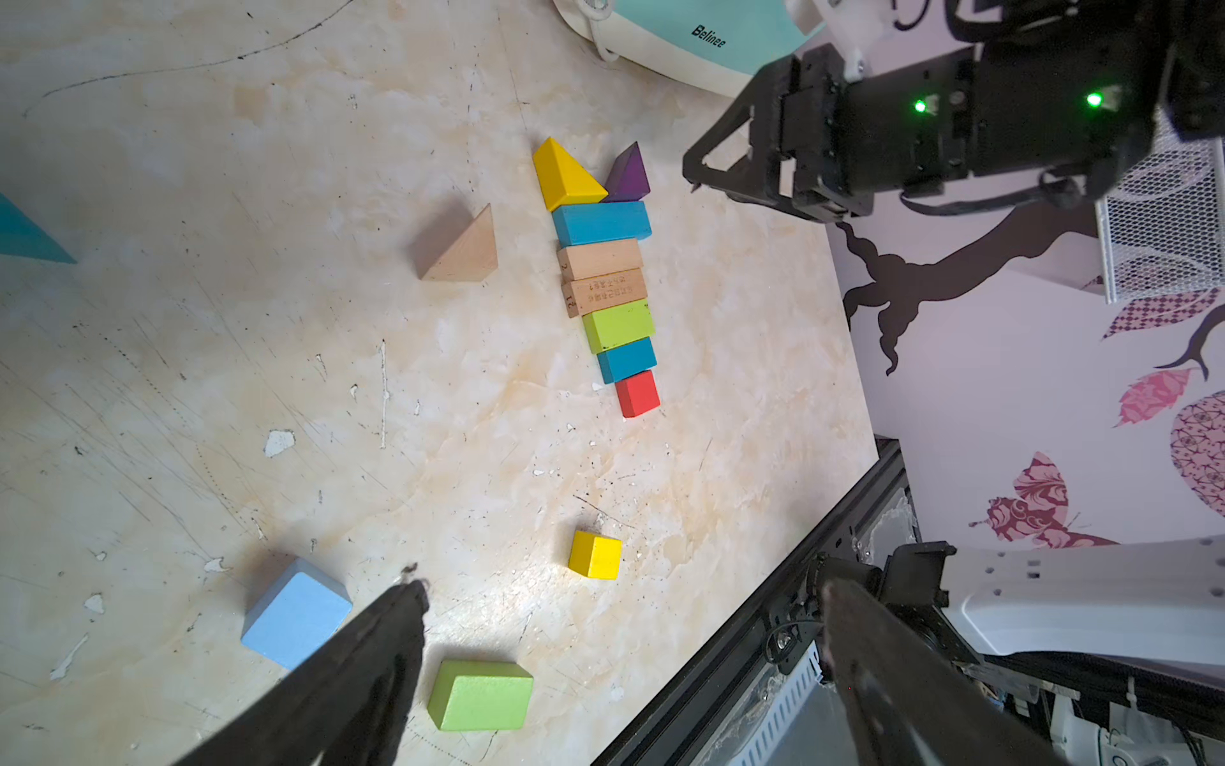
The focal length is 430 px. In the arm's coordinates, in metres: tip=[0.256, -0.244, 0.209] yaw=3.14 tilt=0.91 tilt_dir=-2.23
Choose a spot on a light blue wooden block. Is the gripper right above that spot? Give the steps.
Light blue wooden block: pixel (304, 608)
Where the gripper would land: (407, 520)
Gap right in the image ≈ -0.047 m
Gap up in the image ≈ -0.029 m
Image right, in the arm's axes = (cos(yaw), sin(yaw)) = (cos(3.14), sin(3.14)) = (-1.000, 0.002)
Image up, in the arm's axes = (-sin(yaw), cos(yaw)) = (-0.002, -1.000)
Move = gap right × image right + gap up × image up = -0.047 × (-1.000, 0.002) + (-0.029) × (-0.002, -1.000) = (0.047, 0.029) m
Target = tip + move = (0.256, -0.244) + (0.047, 0.029) = (0.303, -0.215) m
Length of the move = √(0.047² + 0.029²) = 0.055 m
Lined up (within 0.02 m)? 0.055 ≥ 0.02, so no
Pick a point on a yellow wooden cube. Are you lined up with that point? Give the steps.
Yellow wooden cube: pixel (593, 551)
Where the gripper would land: (407, 520)
Gap right in the image ≈ 0.114 m
Gap up in the image ≈ -0.026 m
Image right, in the arm's axes = (cos(yaw), sin(yaw)) = (cos(3.14), sin(3.14)) = (-1.000, 0.002)
Image up, in the arm's axes = (-sin(yaw), cos(yaw)) = (-0.002, -1.000)
Move = gap right × image right + gap up × image up = 0.114 × (-1.000, 0.002) + (-0.026) × (-0.002, -1.000) = (-0.114, 0.026) m
Target = tip + move = (0.256, -0.244) + (-0.114, 0.026) = (0.142, -0.218) m
Length of the move = √((-0.114)² + 0.026²) = 0.117 m
Lined up (within 0.02 m)? 0.117 ≥ 0.02, so no
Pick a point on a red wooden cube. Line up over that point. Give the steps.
Red wooden cube: pixel (635, 389)
Where the gripper would land: (407, 520)
Gap right in the image ≈ 0.160 m
Gap up in the image ≈ 0.083 m
Image right, in the arm's axes = (cos(yaw), sin(yaw)) = (cos(3.14), sin(3.14)) = (-1.000, 0.002)
Image up, in the arm's axes = (-sin(yaw), cos(yaw)) = (-0.002, -1.000)
Move = gap right × image right + gap up × image up = 0.160 × (-1.000, 0.002) + 0.083 × (-0.002, -1.000) = (-0.160, -0.083) m
Target = tip + move = (0.256, -0.244) + (-0.160, -0.083) = (0.096, -0.327) m
Length of the move = √((-0.160)² + (-0.083)²) = 0.180 m
Lined up before the move (within 0.02 m)? 0.180 ≥ 0.02, so no
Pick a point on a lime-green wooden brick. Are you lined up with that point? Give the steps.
Lime-green wooden brick: pixel (619, 325)
Where the gripper would land: (407, 520)
Gap right in the image ≈ 0.142 m
Gap up in the image ≈ 0.130 m
Image right, in the arm's axes = (cos(yaw), sin(yaw)) = (cos(3.14), sin(3.14)) = (-1.000, 0.002)
Image up, in the arm's axes = (-sin(yaw), cos(yaw)) = (-0.002, -1.000)
Move = gap right × image right + gap up × image up = 0.142 × (-1.000, 0.002) + 0.130 × (-0.002, -1.000) = (-0.142, -0.130) m
Target = tip + move = (0.256, -0.244) + (-0.142, -0.130) = (0.114, -0.374) m
Length of the move = √((-0.142)² + (-0.130)²) = 0.193 m
Lined up (within 0.02 m)? 0.193 ≥ 0.02, so no
